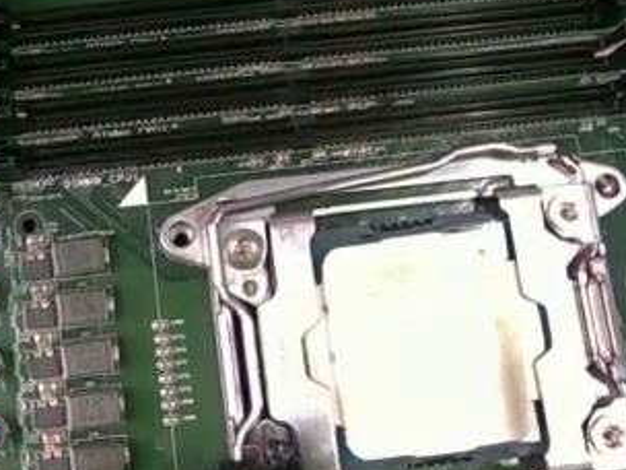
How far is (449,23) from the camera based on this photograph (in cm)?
18.8

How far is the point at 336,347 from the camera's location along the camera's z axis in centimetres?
17.1

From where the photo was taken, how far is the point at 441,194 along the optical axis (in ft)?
0.59

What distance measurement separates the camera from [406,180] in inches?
7.13

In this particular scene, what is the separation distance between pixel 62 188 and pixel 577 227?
0.364 feet

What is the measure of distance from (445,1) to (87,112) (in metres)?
0.09

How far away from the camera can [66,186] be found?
0.567 ft

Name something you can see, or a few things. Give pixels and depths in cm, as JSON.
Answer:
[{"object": "cpu", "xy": [429, 345], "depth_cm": 17.3}]

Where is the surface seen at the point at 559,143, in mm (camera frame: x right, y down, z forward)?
(54, -21, 190)

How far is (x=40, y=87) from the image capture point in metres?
0.17

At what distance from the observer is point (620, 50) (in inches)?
7.34

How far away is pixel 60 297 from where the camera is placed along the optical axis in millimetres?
164

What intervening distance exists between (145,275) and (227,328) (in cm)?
2.1

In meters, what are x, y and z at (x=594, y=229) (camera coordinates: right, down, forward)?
(0.059, -0.002, 0.184)
